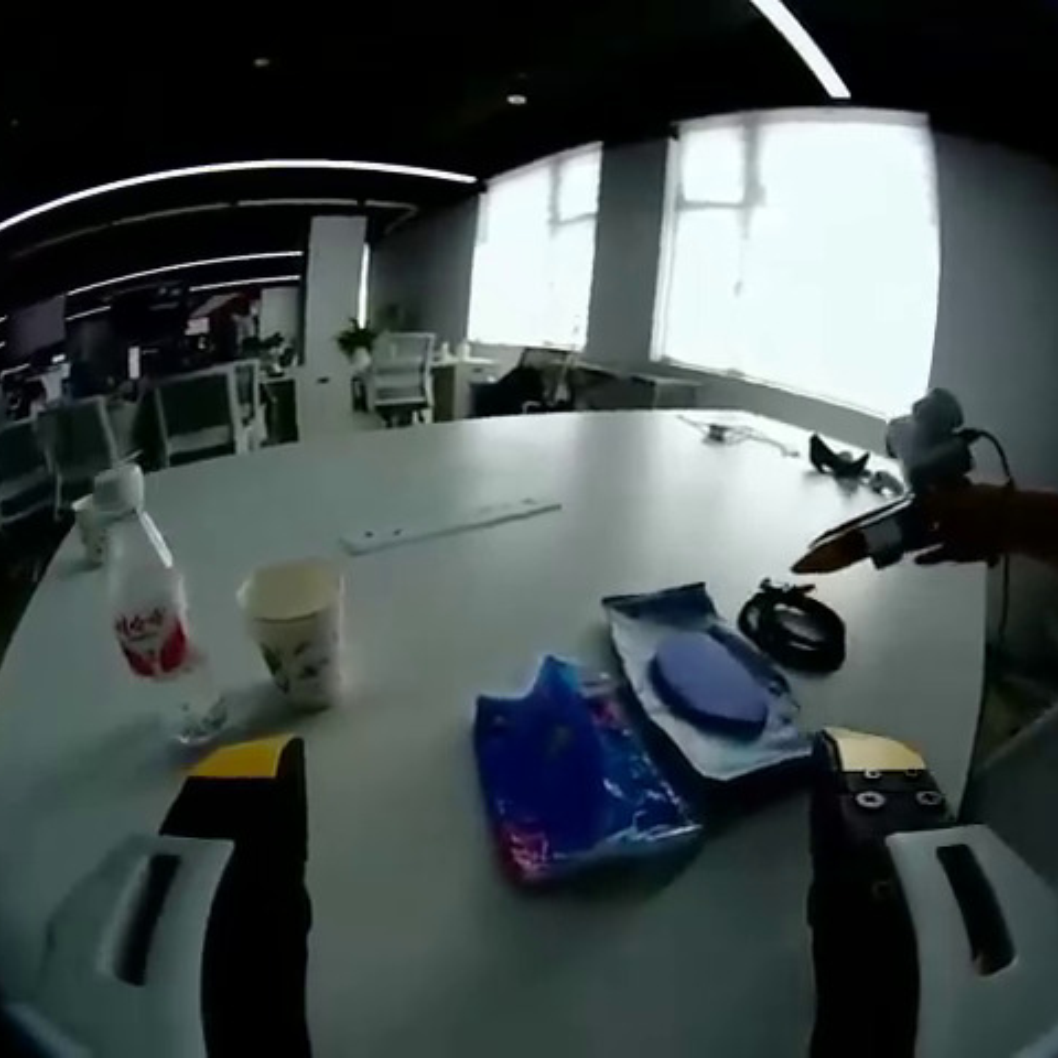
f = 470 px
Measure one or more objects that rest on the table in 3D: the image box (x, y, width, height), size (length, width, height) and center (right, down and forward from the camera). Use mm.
1. blue plastic snack bag: [474, 657, 227, 227], [132, 97, 40], [22, 127, 229] mm

